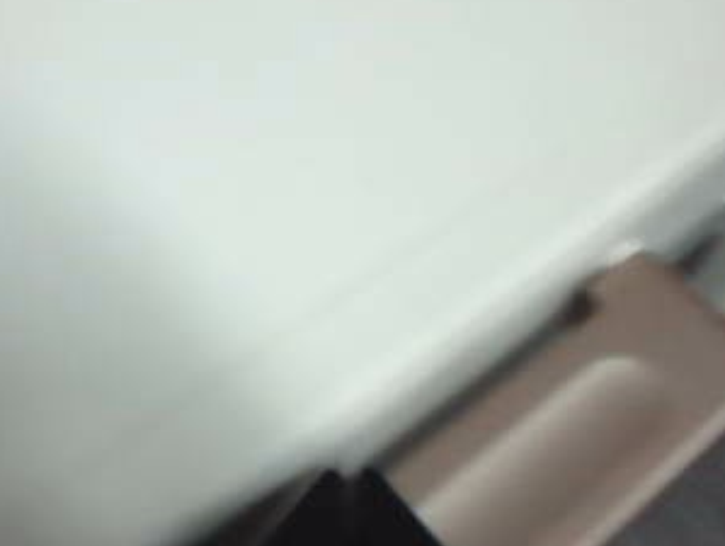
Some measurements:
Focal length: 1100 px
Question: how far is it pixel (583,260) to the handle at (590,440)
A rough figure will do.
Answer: About 23 mm

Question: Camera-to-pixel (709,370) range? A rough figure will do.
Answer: About 145 mm

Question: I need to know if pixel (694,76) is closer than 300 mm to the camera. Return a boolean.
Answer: True

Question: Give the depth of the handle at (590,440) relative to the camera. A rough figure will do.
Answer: About 137 mm

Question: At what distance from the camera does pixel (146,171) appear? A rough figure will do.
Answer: About 137 mm

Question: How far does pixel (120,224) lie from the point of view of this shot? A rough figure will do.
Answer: About 132 mm

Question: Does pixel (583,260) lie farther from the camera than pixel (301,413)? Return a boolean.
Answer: True

